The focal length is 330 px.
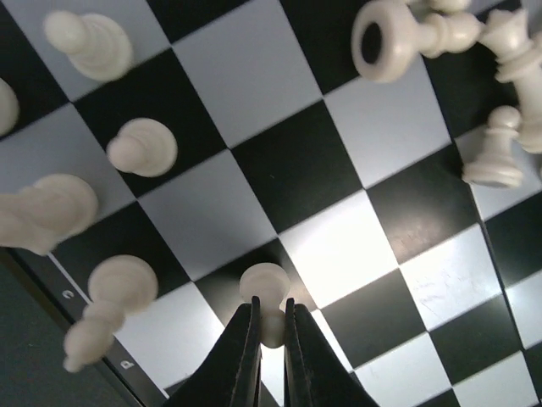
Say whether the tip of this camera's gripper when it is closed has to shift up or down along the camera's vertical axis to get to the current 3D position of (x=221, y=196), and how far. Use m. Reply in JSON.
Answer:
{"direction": "up", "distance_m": 0.036}

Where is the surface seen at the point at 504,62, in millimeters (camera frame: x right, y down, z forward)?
(65, -40, 92)

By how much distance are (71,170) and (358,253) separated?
9.2 cm

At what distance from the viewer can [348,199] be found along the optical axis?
106mm

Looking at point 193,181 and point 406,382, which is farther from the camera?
point 406,382

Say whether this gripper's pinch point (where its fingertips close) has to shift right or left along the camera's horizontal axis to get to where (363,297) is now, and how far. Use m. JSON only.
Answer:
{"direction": "right", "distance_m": 0.032}

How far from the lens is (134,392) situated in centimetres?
11.9

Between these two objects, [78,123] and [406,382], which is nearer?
[78,123]

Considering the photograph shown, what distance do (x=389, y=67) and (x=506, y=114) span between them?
0.145ft

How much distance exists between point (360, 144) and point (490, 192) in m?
0.050

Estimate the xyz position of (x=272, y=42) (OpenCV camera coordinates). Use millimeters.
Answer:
(0, -45, 91)

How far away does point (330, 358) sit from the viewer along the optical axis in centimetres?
6.1

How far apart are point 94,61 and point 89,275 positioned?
0.063 metres

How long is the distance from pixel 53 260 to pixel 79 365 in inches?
1.59

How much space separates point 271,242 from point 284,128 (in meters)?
0.036

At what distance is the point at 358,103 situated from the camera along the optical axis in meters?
0.098

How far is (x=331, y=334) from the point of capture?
0.391ft

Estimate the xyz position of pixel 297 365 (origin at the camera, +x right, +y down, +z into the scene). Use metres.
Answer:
(0.005, 0.030, 0.062)

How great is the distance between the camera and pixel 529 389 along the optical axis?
139mm

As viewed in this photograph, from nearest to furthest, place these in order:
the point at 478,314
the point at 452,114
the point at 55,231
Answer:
the point at 55,231 → the point at 452,114 → the point at 478,314

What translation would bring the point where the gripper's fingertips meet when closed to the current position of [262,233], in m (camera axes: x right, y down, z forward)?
(-0.004, -0.024, 0.010)

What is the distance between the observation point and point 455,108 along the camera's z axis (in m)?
0.102

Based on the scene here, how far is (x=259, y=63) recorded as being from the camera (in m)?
0.092

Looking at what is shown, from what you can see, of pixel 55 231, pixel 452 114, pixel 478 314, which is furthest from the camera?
pixel 478 314

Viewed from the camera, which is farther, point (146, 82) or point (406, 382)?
point (406, 382)

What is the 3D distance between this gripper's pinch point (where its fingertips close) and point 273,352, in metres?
0.030

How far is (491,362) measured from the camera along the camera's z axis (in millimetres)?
132
